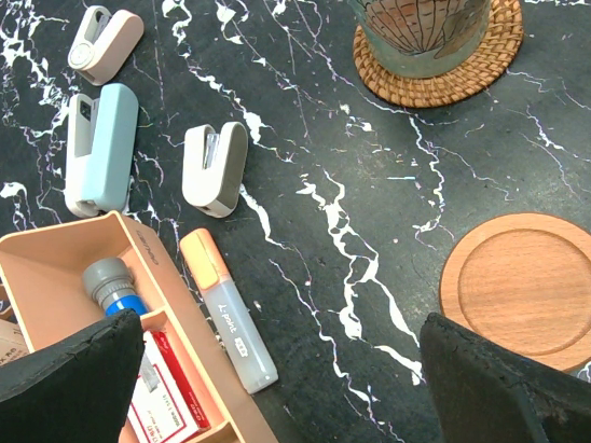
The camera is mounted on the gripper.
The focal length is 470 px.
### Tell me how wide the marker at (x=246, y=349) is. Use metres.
0.023 m

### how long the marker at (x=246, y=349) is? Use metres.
0.114 m

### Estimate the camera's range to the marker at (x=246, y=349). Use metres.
0.291 m

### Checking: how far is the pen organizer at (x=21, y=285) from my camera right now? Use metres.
0.277 m

